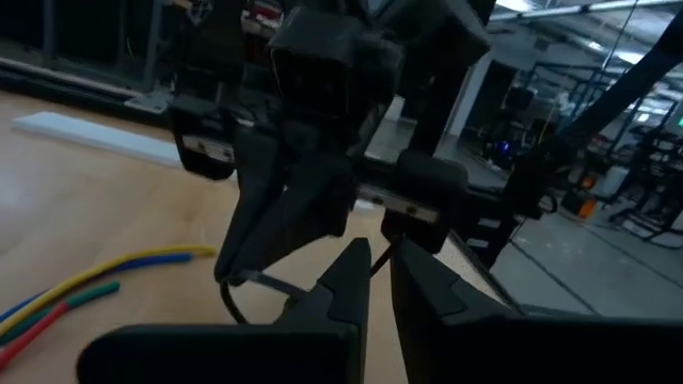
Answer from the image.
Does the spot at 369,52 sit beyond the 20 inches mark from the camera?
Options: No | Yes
No

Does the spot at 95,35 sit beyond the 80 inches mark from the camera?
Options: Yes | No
Yes

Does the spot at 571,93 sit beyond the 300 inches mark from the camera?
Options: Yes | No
No

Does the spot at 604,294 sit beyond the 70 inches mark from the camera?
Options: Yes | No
Yes

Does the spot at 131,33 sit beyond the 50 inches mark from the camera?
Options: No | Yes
Yes

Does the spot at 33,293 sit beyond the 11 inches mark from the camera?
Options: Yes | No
No

